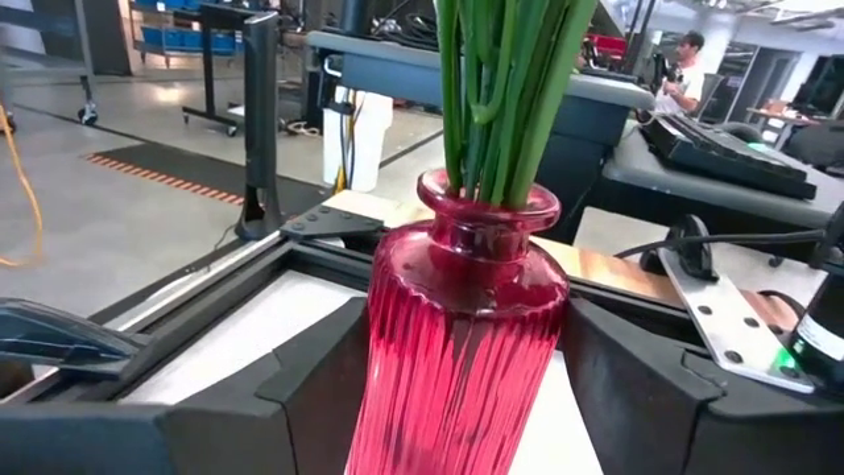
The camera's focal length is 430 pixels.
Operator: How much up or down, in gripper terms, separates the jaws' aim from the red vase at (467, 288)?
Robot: 1.2 cm up.
